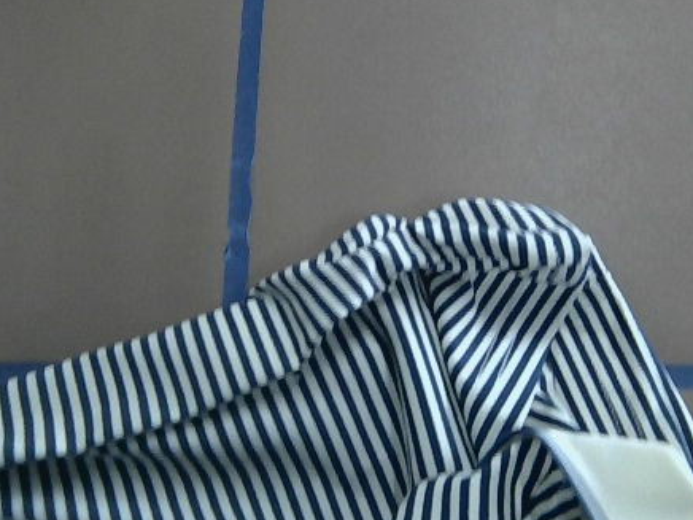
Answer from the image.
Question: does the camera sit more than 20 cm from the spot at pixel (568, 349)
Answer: yes

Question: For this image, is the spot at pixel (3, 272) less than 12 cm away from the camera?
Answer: no

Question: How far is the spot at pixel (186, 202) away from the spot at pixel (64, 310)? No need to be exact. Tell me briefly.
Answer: Around 6 cm, point to point.

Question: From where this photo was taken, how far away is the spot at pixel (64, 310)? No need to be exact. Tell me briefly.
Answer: The spot at pixel (64, 310) sits about 29 cm away.

